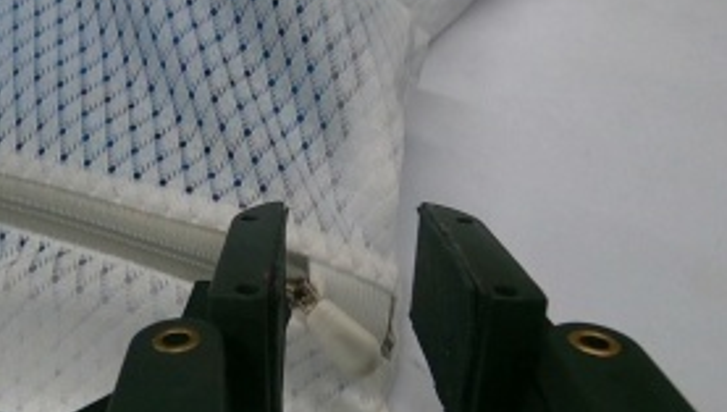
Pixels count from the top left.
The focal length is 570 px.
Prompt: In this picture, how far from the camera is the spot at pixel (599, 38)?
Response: Looks like 9.8 inches.

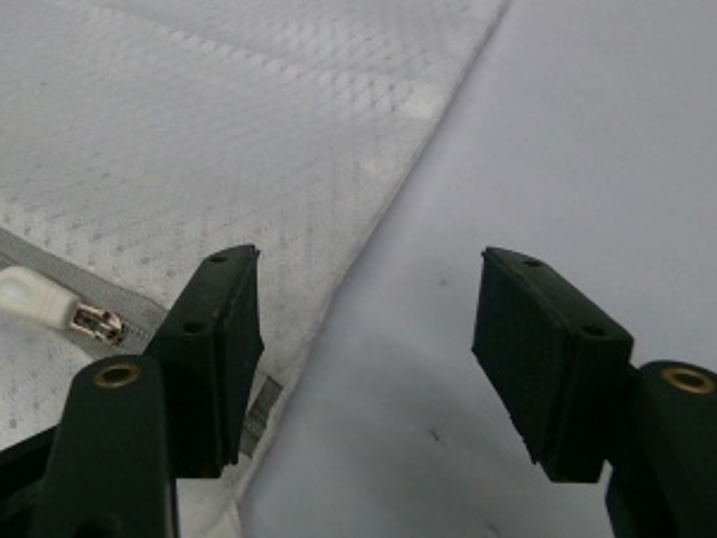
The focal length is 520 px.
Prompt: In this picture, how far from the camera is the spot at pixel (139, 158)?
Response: Looks like 6.2 inches.

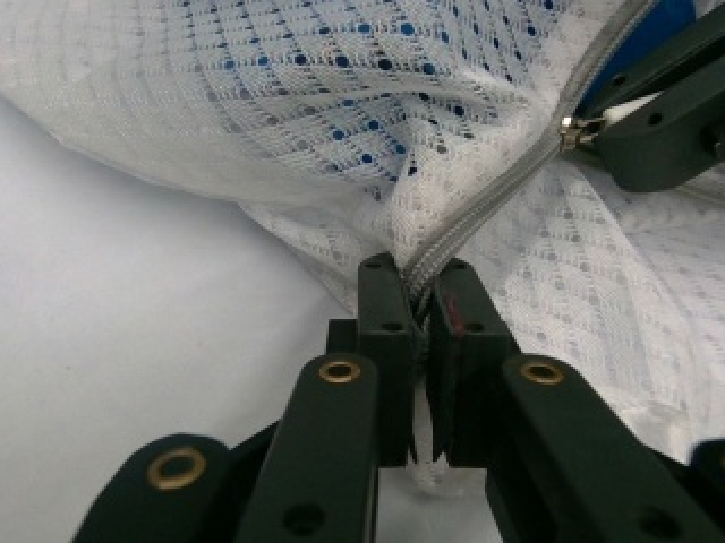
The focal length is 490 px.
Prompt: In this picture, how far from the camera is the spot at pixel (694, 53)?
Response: Looks like 4.7 inches.

